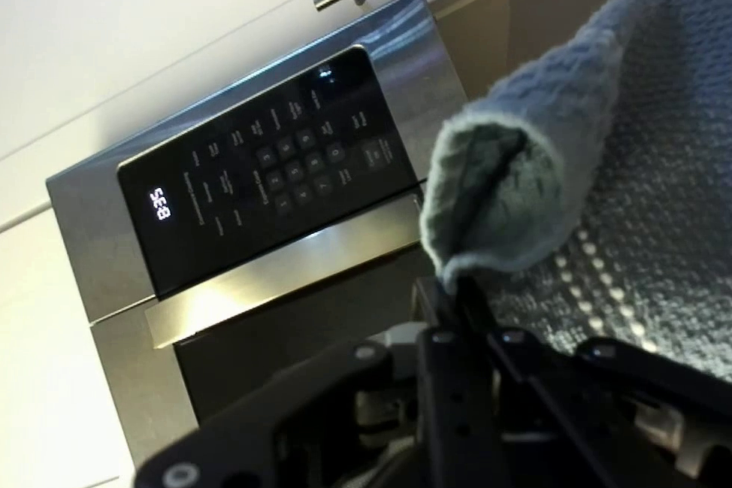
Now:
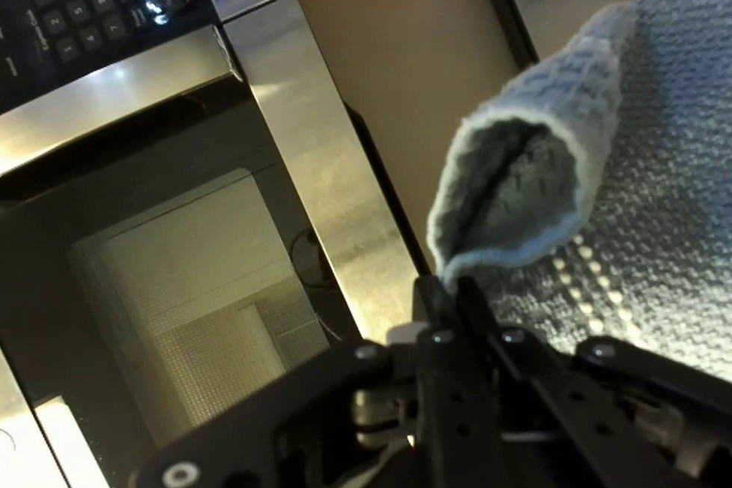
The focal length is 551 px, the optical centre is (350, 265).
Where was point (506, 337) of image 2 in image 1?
on the gripper
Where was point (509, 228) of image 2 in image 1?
moved
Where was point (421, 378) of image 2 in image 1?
on the gripper
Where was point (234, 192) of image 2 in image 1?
hidden
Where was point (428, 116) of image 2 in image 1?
hidden
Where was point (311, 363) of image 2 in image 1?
on the gripper
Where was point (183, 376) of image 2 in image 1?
out of view
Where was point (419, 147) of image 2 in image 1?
hidden
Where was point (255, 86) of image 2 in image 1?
hidden
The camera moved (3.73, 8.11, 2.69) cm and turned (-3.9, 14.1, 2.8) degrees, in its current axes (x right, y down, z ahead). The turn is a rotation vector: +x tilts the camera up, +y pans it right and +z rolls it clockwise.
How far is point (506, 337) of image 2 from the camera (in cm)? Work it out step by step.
In image 1: it moves with the camera, so can't triangulate
Estimated depth ≈ 13.0 cm
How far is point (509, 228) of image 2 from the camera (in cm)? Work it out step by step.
In image 1: it moved, so can't triangulate
Estimated depth ≈ 15.2 cm
